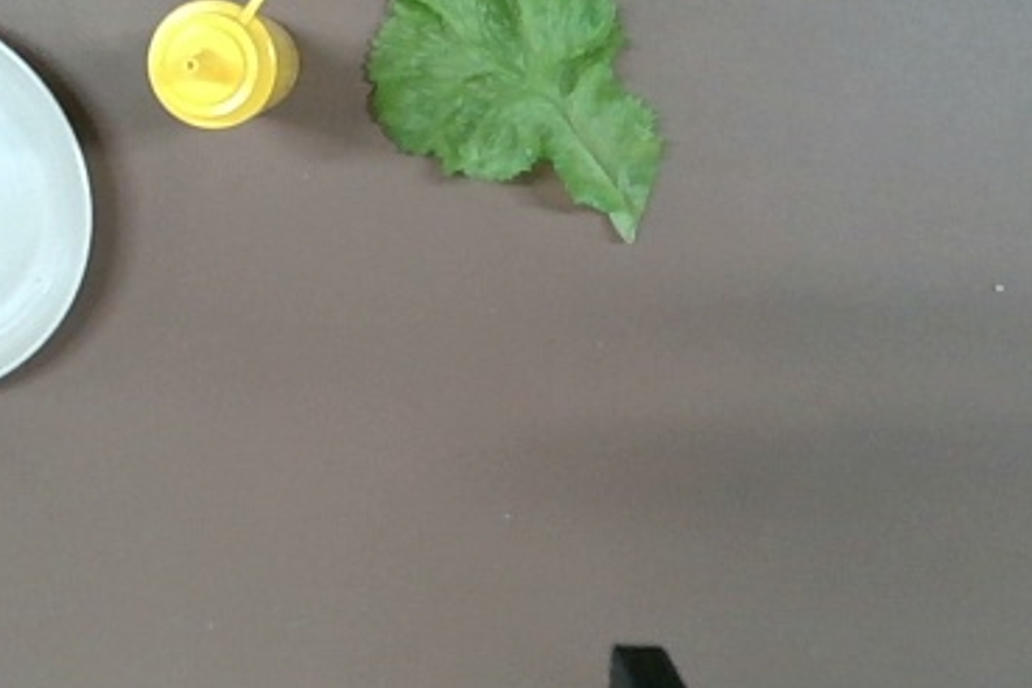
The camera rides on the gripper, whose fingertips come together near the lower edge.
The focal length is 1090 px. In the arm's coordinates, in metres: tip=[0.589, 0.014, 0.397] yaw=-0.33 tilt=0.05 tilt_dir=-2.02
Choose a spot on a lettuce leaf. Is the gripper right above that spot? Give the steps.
Lettuce leaf: at (499, 40)
Where the gripper would land: (348, 265)
Gap right in the picture ≈ 0.074 m
Gap up in the picture ≈ 0.112 m
Picture right, in the arm's axes = (cos(yaw), sin(yaw)) = (cos(-0.33), sin(-0.33)) = (0.946, -0.324)
Picture up, in the arm's axes = (-sin(yaw), cos(yaw)) = (0.324, 0.946)
Move = gap right × picture right + gap up × picture up = 0.074 × (0.946, -0.324) + 0.112 × (0.324, 0.946) = (0.106, 0.082) m
New position = tip + move = (0.589, 0.014) + (0.106, 0.082) = (0.695, 0.096) m
Length of the move = √(0.106² + 0.082²) = 0.134 m
Lined up (within 0.02 m)? 0.134 ≥ 0.02, so no
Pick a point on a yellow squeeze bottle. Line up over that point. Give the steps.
Yellow squeeze bottle: at (219, 60)
Where the gripper would land: (348, 265)
Gap right in the picture ≈ -0.042 m
Gap up in the picture ≈ 0.099 m
Picture right, in the arm's axes = (cos(yaw), sin(yaw)) = (cos(-0.33), sin(-0.33)) = (0.946, -0.324)
Picture up, in the arm's axes = (-sin(yaw), cos(yaw)) = (0.324, 0.946)
Move = gap right × picture right + gap up × picture up = -0.042 × (0.946, -0.324) + 0.099 × (0.324, 0.946) = (-0.008, 0.107) m
New position = tip + move = (0.589, 0.014) + (-0.008, 0.107) = (0.581, 0.121) m
Length of the move = √((-0.008)² + 0.107²) = 0.107 m
Lined up before moving (within 0.02 m)? 0.107 ≥ 0.02, so no
